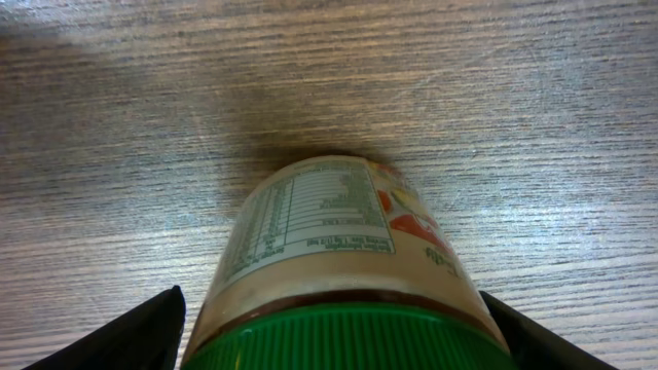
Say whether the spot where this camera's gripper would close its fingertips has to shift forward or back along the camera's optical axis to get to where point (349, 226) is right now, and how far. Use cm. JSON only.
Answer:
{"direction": "back", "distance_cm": 2.6}

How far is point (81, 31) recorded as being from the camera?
3.44 inches

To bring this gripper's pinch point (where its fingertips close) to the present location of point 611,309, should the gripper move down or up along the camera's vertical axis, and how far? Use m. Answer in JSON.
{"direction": "down", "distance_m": 0.019}

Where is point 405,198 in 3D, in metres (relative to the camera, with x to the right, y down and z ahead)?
(0.021, 0.004, 0.086)

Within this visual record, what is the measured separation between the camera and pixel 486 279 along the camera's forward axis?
0.428ft

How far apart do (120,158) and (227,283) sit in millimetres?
64

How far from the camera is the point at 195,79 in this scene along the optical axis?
0.307 ft

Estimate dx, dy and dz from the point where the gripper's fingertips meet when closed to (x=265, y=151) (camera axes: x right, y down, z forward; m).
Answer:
(-0.018, -0.045, 0.009)

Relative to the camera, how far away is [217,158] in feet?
0.343

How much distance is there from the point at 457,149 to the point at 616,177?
0.058m

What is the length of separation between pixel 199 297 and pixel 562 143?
140mm

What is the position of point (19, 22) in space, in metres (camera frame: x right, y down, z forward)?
(-0.080, -0.042, 0.086)

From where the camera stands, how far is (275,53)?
0.091 m

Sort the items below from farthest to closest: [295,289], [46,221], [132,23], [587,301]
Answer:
[587,301]
[46,221]
[132,23]
[295,289]

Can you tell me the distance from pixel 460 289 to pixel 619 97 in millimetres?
85

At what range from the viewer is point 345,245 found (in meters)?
0.064

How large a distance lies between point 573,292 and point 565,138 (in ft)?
0.233

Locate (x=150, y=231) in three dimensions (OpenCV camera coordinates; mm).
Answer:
(-61, 17, 116)

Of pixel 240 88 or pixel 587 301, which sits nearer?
pixel 240 88

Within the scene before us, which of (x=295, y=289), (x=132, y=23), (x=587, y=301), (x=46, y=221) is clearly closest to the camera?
(x=295, y=289)

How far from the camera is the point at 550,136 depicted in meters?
0.104

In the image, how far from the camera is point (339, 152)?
0.343 feet

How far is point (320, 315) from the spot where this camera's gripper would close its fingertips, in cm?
4.5

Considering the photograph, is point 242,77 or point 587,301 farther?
point 587,301

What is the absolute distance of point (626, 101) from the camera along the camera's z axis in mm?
100

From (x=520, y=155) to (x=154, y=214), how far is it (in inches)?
4.84

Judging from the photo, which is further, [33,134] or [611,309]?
[611,309]
